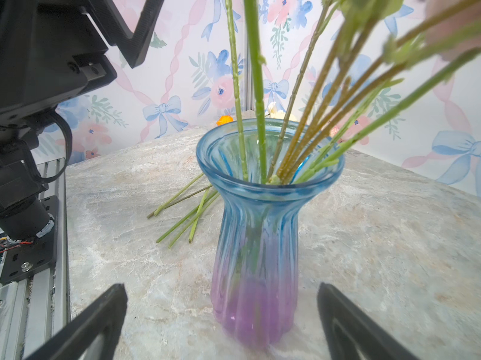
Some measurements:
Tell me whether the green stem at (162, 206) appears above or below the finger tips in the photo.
above
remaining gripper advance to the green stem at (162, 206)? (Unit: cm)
29.8
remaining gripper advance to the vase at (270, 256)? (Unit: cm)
6.1
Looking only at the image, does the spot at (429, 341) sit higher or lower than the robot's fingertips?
lower
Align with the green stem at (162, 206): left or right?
left
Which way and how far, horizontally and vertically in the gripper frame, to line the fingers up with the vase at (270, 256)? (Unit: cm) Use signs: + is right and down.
[4.2, 4.2]
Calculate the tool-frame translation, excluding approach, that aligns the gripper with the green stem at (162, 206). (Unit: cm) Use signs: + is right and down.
[-12.1, 15.3]
